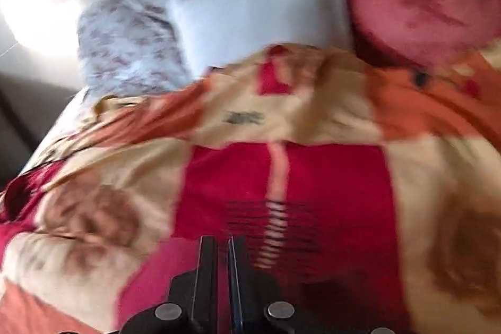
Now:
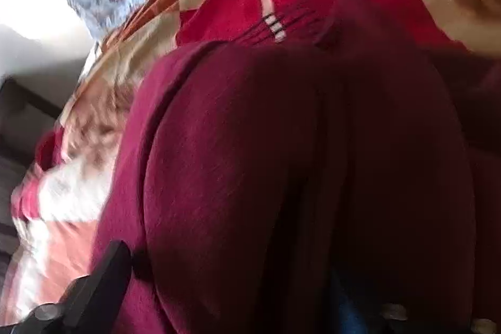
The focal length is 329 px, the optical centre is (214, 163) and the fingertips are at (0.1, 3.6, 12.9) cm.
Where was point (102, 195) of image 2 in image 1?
[86, 304]
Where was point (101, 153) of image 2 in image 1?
[87, 255]
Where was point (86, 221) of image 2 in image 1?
[60, 312]
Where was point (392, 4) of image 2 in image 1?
[376, 245]
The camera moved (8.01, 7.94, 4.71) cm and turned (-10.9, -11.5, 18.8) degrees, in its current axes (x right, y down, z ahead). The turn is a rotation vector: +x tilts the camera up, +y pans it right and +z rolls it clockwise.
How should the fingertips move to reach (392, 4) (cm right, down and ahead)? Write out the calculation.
In image 1: (376, 245)
Lens distortion: too large to triangulate
Depth: about 18.6 cm
Right of the camera: about 12.6 cm
Down from the camera: about -11.2 cm
Offset = (right, down, depth) - fingertips = (12.6, -11.2, 18.6) - (0.1, 3.6, 12.9) = (12.5, -14.8, 5.7) cm
Would closing now pinch that exact spot? no
